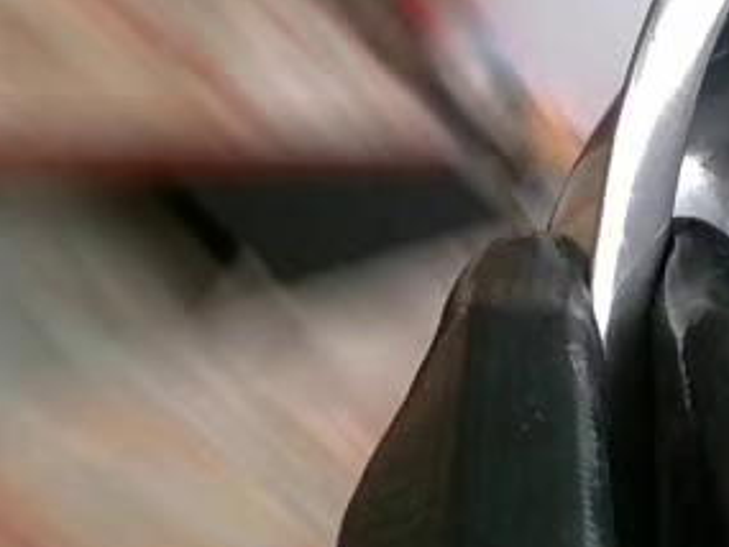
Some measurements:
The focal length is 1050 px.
Query: How far is the spot at [344, 57] from the spot at [228, 412] in inches? Format: JSON
Result: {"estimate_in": 25.3}
Query: Need the farther of the spot at [344, 57] and the spot at [21, 474] from the camera. Format: JSON
Result: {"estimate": "spot at [344, 57]"}
Query: Relative to the camera, is the spot at [154, 471] nearer than the spot at [589, 430]? Format: JSON
Result: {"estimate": false}
Query: What's the z-distance of the spot at [510, 256] from the camera in inches? Format: JSON
Result: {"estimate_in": 3.2}
